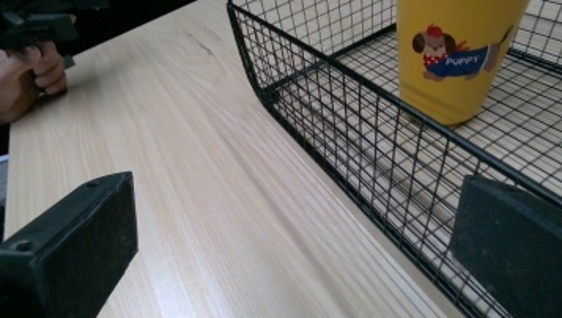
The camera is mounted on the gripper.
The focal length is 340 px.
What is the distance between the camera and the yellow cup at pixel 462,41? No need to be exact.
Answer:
Somewhere near 21cm.
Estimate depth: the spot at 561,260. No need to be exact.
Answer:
About 7cm from the camera.
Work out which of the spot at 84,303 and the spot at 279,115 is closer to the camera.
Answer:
The spot at 84,303 is the nearer one.
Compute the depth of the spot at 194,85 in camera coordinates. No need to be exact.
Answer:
The depth is 39cm.
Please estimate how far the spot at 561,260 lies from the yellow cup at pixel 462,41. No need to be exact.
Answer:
It comes to 18cm.
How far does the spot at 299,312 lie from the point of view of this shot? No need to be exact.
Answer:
Depth: 20cm.
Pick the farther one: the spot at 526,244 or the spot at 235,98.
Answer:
The spot at 235,98 is deeper.
